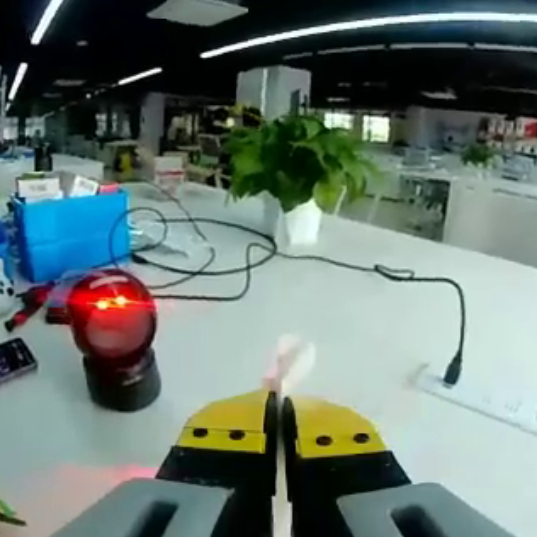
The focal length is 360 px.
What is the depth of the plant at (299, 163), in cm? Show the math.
Real size ≈ 19.2 cm
Opposite edges: (298, 115), (301, 202)
Size in the image = √((301 - 298)² + (202 - 115)²) = 87 px
Distance from the camera = focal length × real size / size in the image = 360 × 19.2 / 87 = 79.4 cm
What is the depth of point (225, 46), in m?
4.844
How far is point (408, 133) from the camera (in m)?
5.224
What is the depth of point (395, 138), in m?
5.330
